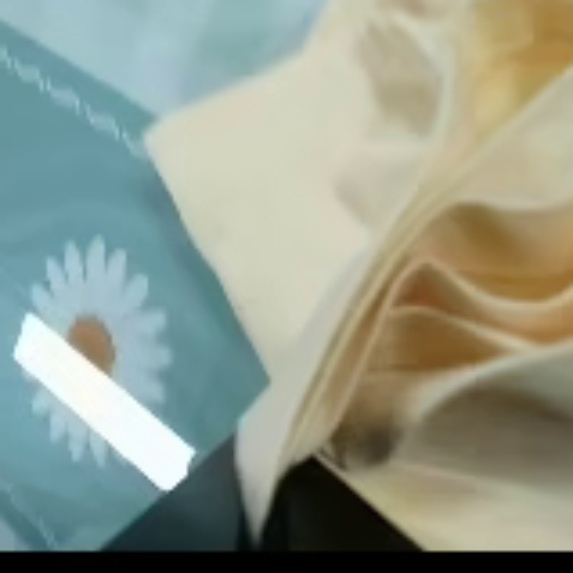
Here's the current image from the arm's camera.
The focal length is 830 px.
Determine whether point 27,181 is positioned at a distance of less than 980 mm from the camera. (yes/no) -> yes
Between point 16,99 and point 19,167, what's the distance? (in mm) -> 43 mm
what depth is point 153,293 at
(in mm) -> 450 mm
